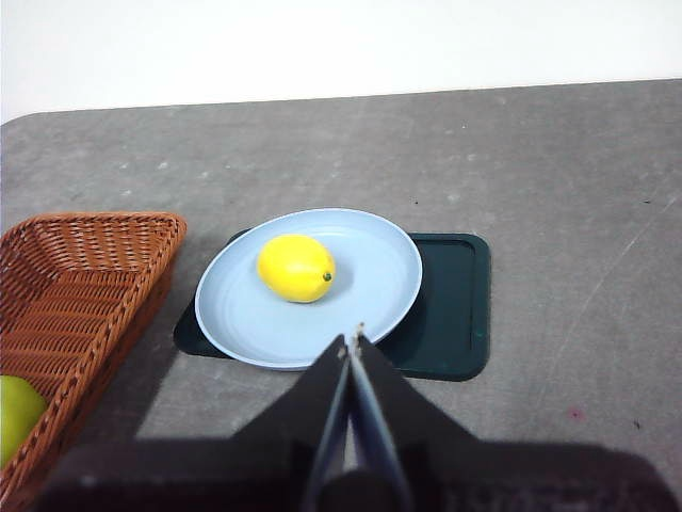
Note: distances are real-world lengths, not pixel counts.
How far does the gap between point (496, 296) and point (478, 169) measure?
20.0 cm

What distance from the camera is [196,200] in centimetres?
58.8

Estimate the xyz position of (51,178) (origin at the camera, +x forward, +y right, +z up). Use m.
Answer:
(0.685, -0.422, 0.108)

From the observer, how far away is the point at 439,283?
0.422 metres

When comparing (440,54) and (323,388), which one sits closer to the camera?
(323,388)

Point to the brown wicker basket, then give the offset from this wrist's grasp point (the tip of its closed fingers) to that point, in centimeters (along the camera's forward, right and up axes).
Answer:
[74, 278], offset (36.6, -28.0, 0.5)

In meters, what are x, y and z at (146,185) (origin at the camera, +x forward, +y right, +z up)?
(0.633, -0.266, 0.091)

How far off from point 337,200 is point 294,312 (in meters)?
0.178

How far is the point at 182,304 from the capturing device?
1.485 feet

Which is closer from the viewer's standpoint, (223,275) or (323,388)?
(323,388)

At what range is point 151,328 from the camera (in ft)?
1.432

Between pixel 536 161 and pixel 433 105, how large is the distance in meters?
0.203

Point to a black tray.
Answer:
(452,310)

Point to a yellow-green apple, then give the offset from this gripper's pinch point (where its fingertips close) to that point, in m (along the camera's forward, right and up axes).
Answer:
(16, 416), offset (0.185, -0.215, -0.074)

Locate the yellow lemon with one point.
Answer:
(295, 268)

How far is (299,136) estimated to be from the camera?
26.67 inches

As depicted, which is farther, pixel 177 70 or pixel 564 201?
pixel 177 70

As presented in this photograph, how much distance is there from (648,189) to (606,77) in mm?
263

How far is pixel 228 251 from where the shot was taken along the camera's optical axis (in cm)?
45.3

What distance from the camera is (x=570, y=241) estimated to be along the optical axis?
44.6 centimetres

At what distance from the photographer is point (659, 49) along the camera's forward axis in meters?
0.633

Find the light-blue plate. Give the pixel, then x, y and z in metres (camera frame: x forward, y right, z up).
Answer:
(362, 310), at (0.404, 0.011, -0.048)
